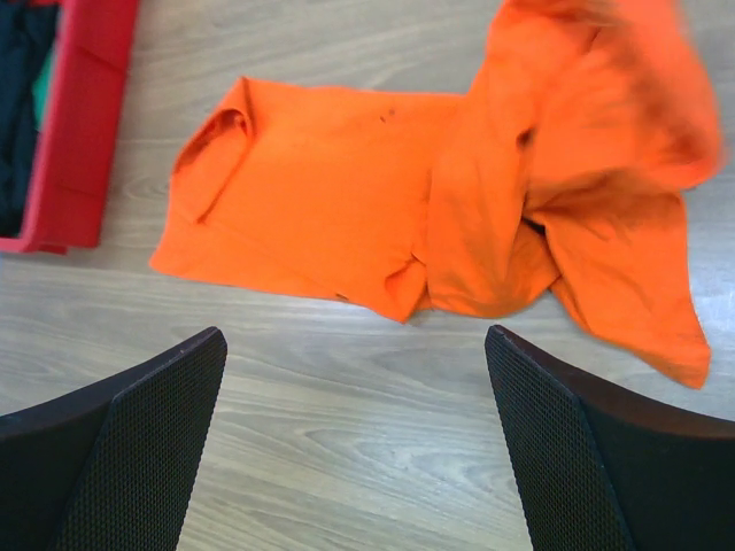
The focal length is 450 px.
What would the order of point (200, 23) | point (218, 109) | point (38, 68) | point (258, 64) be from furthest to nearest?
1. point (38, 68)
2. point (200, 23)
3. point (258, 64)
4. point (218, 109)

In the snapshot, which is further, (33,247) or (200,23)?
(200,23)

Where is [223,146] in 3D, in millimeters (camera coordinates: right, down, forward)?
(-136, -122, 415)

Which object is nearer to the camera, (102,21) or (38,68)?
(102,21)

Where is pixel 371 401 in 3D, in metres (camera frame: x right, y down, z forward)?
(0.001, 0.091, 0.334)

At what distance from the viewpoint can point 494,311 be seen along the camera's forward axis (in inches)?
11.26

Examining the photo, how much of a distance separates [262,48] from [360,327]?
0.28m

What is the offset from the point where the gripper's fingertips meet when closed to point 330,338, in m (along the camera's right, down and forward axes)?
(-0.026, 0.028, 0.206)

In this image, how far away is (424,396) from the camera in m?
0.32

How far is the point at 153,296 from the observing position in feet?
1.48

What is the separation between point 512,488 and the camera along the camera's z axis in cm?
28.4

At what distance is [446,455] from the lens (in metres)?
0.30

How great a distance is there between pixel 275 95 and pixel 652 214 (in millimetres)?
318

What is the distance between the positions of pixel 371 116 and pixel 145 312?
11.77 inches

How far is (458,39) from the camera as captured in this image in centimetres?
33.5

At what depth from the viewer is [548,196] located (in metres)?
0.25

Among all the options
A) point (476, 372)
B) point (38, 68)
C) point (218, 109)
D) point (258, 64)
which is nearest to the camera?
point (476, 372)

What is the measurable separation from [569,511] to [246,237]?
13.92 inches

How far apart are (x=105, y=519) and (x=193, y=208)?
15.27 inches

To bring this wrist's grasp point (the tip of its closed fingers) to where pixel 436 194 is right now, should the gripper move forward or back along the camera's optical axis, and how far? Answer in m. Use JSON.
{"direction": "forward", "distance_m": 0.123}

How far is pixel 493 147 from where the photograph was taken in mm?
244

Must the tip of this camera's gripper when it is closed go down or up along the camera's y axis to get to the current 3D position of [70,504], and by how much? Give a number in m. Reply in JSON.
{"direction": "down", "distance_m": 0.019}

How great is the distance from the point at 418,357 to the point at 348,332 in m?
0.06

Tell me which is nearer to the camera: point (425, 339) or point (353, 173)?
point (425, 339)

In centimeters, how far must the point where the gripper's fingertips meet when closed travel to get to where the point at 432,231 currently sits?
14.8

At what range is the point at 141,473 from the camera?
0.320 feet

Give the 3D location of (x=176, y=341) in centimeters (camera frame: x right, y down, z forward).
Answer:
(-18.6, 6.1, 43.0)
